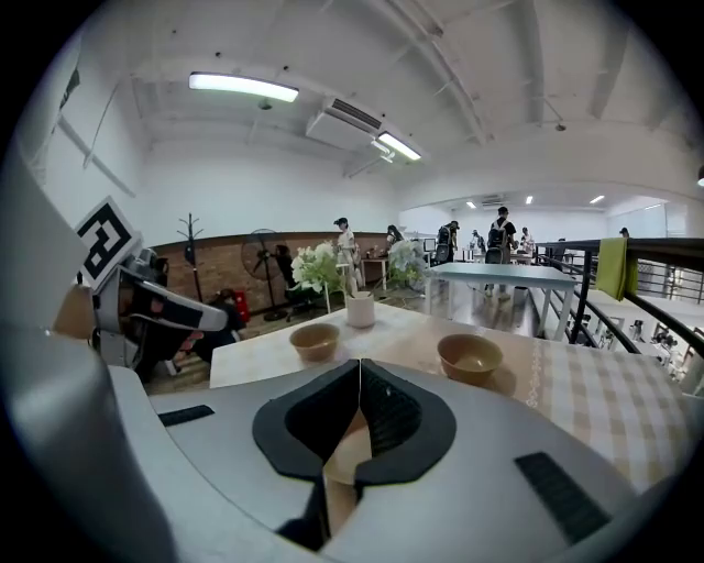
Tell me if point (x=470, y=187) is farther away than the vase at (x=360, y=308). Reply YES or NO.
YES
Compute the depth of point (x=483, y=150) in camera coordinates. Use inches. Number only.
97.2
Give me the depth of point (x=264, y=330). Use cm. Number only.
209.3
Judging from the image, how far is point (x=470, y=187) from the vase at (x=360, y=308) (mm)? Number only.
4153
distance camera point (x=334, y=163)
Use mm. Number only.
3168
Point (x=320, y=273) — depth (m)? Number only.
0.482
